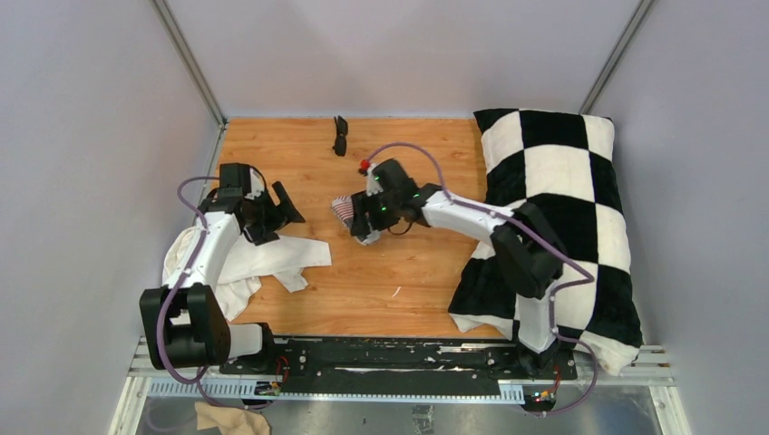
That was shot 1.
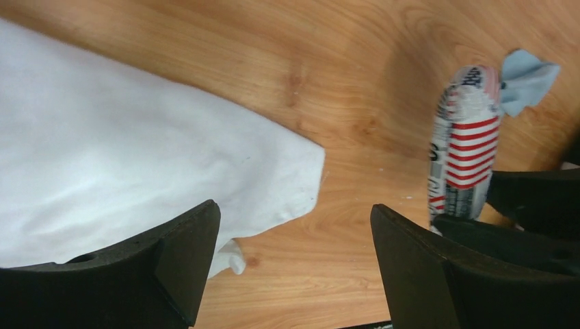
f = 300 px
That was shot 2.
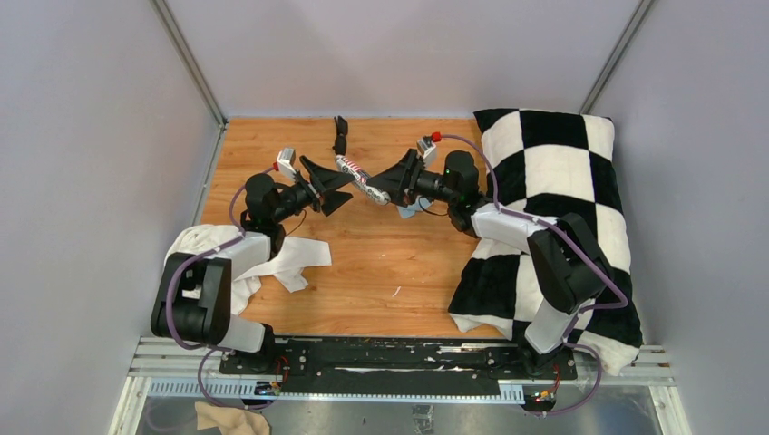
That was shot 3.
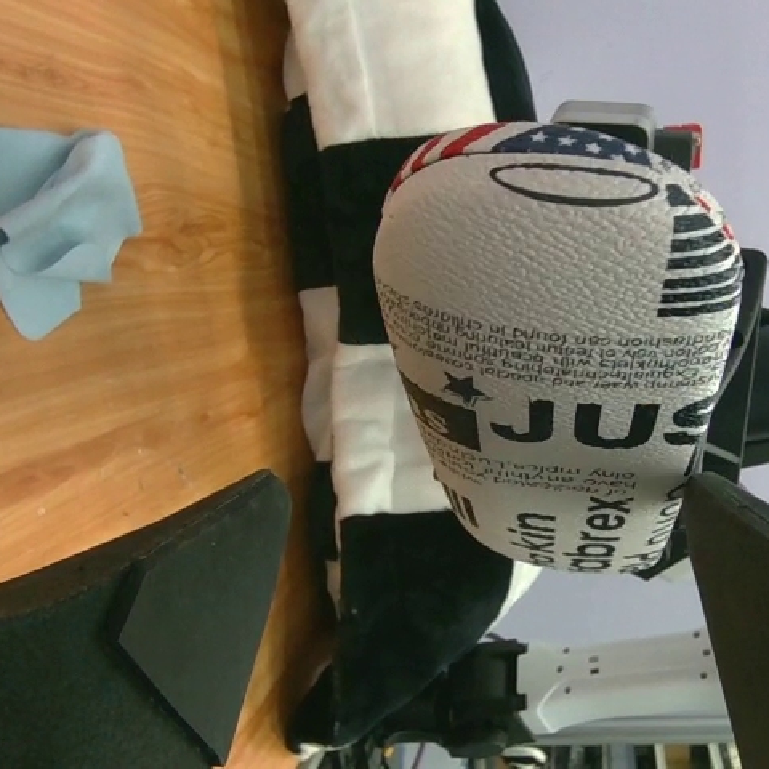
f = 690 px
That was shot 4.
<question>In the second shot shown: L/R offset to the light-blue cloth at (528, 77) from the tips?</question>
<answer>right: 26.0 centimetres</answer>
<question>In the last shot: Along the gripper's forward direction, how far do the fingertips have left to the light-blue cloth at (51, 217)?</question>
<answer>15.9 centimetres</answer>
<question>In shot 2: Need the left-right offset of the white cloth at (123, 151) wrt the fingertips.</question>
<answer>left: 9.9 centimetres</answer>
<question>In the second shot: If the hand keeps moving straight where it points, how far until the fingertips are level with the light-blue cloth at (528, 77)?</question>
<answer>21.3 centimetres</answer>
